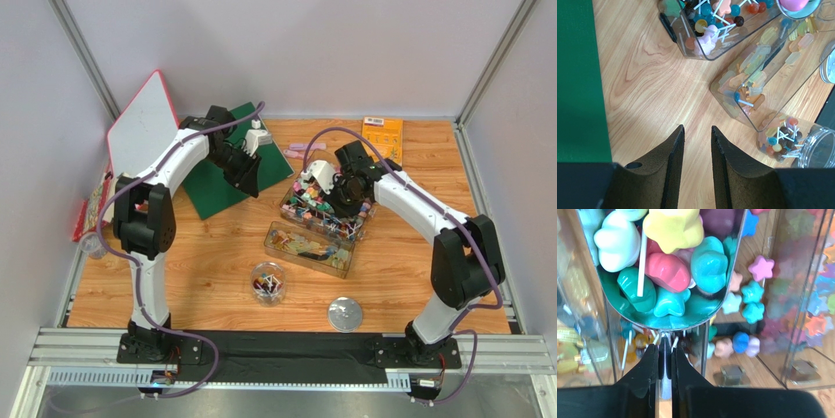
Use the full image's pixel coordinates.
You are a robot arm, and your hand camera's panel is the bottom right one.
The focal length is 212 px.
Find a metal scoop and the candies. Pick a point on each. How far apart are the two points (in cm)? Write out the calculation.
Metal scoop: pixel (677, 321), depth ≈ 11.5 cm
Candies: pixel (667, 271), depth ≈ 10.3 cm
Gap in the image plane ≈ 2.5 cm
Depth gap = 11.5 - 10.3 = 1.2 cm
Distance = sqrt(gap in the image plane^2 + depth gap^2) = sqrt(2.5^2 + 1.2^2) = 2.8 cm
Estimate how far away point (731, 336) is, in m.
0.24
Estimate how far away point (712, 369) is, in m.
0.24
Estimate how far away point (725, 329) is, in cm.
24.1
